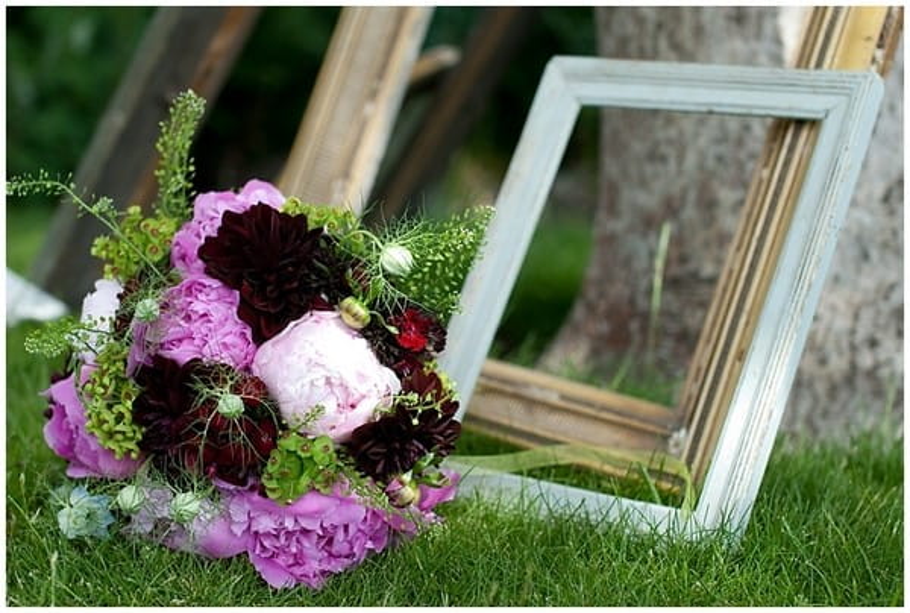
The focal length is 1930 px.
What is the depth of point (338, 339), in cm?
127.9
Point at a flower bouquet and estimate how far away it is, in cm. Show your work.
Location: (254, 375)
Endpoints: (40, 330), (454, 434)
Span in the image = √((454 − 40)² + (434 − 330)²) = 427 px
Real span ≈ 28.8 cm
Distance from the camera = focal length × real span ÷ span in the image = 1930 × 28.8 ÷ 427 = 130.2 cm
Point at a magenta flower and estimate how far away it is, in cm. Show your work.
Location: (310, 531)
Endpoints: (191, 550), (437, 519)
Span in the image = √((437 − 191)² + (550 − 519)²) = 248 px
Real span ≈ 16.6 cm
Distance from the camera = focal length × real span ÷ span in the image = 1930 × 16.6 ÷ 248 = 129.2 cm
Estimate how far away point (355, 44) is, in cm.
180.7
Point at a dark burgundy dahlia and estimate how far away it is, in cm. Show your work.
Location: (273, 267)
Endpoints: (208, 237), (334, 299)
Span in the image = √((334 − 208)² + (299 − 237)²) = 140 px
Real span ≈ 9.4 cm
Distance from the camera = focal length × real span ÷ span in the image = 1930 × 9.4 ÷ 140 = 129.6 cm
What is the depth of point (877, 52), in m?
1.488
